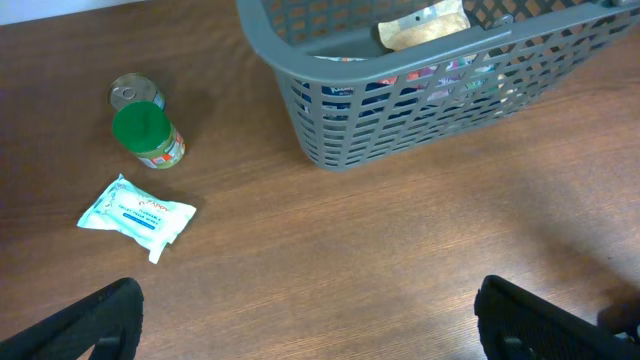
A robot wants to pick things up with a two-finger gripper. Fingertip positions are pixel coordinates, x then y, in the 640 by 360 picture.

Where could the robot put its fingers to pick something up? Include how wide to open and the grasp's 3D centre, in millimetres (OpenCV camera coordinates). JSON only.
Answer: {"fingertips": [[122, 155], [175, 115]], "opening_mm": 87, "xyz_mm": [-234, -63, 442]}

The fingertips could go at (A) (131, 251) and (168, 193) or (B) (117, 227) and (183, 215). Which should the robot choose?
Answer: A

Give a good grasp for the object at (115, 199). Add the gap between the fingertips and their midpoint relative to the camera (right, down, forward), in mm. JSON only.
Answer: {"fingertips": [[126, 243], [159, 191]], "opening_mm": 80, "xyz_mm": [-245, 50, 446]}

